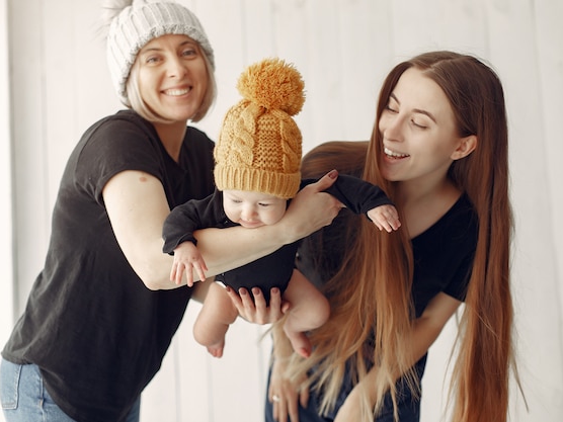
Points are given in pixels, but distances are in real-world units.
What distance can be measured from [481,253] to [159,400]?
1.12 meters

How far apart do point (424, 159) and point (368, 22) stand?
0.63 m

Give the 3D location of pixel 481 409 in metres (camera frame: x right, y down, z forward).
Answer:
(0.41, 0.40, 1.38)

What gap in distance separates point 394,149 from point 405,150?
0.02 meters

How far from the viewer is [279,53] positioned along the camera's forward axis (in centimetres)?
181

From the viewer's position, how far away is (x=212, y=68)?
1.28 metres

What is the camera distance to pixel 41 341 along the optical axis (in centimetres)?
125

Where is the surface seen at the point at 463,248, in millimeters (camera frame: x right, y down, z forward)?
(373, 77, 1397)

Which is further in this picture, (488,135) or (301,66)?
(301,66)

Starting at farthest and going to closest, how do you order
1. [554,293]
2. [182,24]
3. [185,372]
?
[185,372] > [554,293] > [182,24]

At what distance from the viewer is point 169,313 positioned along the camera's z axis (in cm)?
132

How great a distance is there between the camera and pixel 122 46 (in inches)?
48.2

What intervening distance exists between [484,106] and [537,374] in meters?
0.75

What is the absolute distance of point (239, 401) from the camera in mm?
1943

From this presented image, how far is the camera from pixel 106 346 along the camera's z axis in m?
1.25

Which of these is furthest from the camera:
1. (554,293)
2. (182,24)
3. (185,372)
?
(185,372)

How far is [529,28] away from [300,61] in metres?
0.57

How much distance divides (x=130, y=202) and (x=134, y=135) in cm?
13

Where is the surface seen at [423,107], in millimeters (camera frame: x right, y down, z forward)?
(259, -188, 1241)

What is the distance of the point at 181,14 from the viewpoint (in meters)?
1.24

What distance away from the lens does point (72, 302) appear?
48.1 inches

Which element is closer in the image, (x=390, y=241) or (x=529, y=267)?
(x=390, y=241)

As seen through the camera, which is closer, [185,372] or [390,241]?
[390,241]
